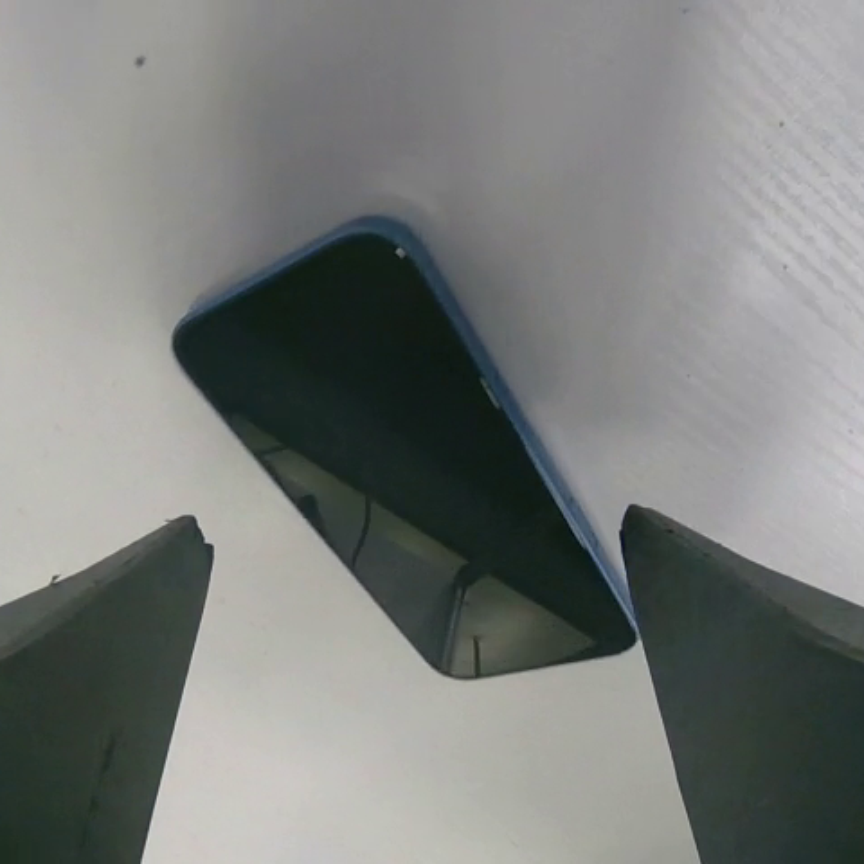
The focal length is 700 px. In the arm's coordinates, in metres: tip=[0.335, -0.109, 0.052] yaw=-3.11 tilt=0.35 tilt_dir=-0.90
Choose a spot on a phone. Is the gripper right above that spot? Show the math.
Phone: at (341, 360)
Where the gripper would land: (442, 446)
Error right in the picture: about -0.024 m
Error up in the picture: about 0.022 m
Picture right, in the arm's axes = (cos(yaw), sin(yaw)) = (cos(-3.11), sin(-3.11)) = (-1.000, -0.032)
Picture up, in the arm's axes = (-sin(yaw), cos(yaw)) = (0.032, -1.000)
Move = error right * picture right + error up * picture up = -0.024 * (-1.000, -0.032) + 0.022 * (0.032, -1.000) = (0.025, -0.021) m
Target = tip + move = (0.335, -0.109) + (0.025, -0.021) = (0.360, -0.130) m
Distance to move = sqrt(0.025^2 + (-0.021)^2) = 0.033 m
Lined up (within 0.02 m)? 0.033 >= 0.02, so no
